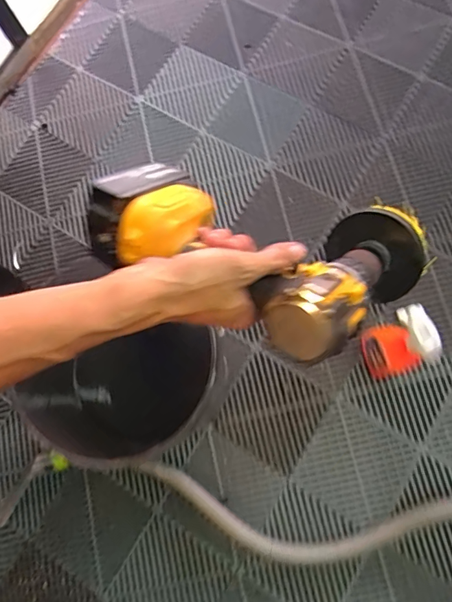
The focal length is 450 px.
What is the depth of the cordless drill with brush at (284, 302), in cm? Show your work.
Opposite edges: (86, 210), (425, 272)
True size parallel to the image plane ≈ 32.0 cm
Apparent size = √((425 − 86)² + (272 − 210)²) = 345 px
Distance from the camera = focal length × true size / apparent size = 450 × 32.0 / 345 = 41.7 cm
